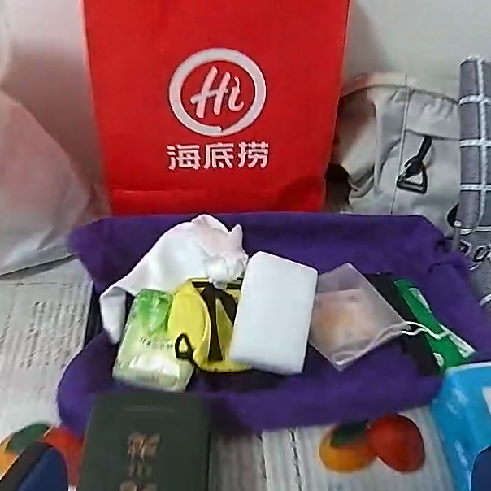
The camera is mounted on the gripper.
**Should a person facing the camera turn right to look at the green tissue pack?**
Yes

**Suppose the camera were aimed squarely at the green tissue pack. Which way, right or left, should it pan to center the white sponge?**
Right

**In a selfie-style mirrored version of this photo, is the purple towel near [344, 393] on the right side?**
No

